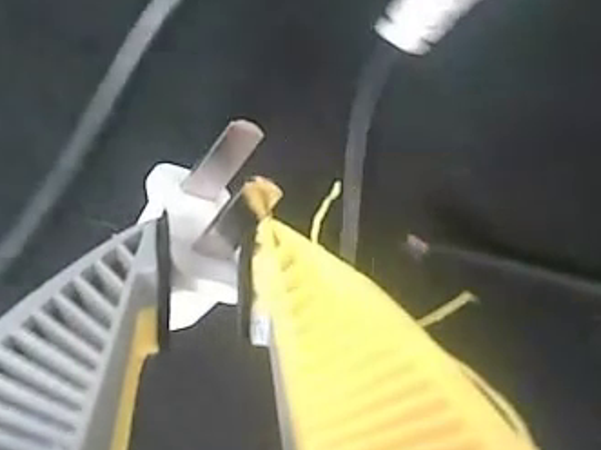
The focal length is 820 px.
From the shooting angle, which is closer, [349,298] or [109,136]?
[349,298]

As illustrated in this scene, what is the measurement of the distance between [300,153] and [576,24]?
0.197 ft

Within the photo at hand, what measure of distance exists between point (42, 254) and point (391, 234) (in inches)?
3.01

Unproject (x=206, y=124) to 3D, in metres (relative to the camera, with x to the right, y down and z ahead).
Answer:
(-0.019, -0.020, 0.166)

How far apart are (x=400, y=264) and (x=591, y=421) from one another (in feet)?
0.217

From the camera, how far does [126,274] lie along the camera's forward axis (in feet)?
0.374

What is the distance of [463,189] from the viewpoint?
0.583 ft

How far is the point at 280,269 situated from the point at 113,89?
0.061m

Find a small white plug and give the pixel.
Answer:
(189, 202)

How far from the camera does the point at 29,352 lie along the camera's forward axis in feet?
0.320

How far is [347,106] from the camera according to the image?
166 millimetres

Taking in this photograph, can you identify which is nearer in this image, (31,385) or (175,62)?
(31,385)

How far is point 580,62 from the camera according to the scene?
0.542ft

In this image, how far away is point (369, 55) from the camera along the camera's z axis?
0.161 m

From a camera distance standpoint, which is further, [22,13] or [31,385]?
[22,13]

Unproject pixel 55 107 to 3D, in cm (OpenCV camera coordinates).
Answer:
(-4.9, -2.3, 16.3)

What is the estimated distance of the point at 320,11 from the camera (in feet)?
0.514

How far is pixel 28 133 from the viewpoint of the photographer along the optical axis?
0.165 m
